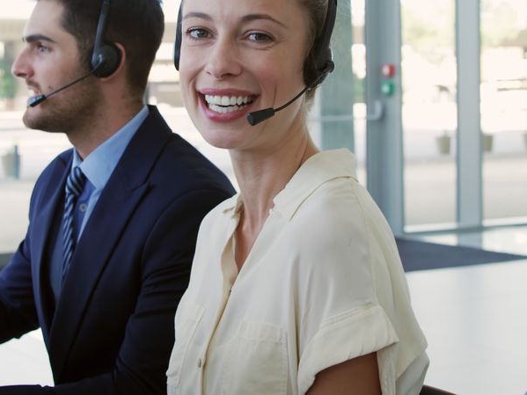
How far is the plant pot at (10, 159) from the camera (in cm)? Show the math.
Opposite edges: (13, 144), (13, 179)
Actual span ≈ 24.1 cm
Apparent span = 179 - 144 = 35 px
Focal length ≈ 920 px
Depth = focal length · actual span / apparent span = 920 · 24.1 / 35 = 633.5 cm
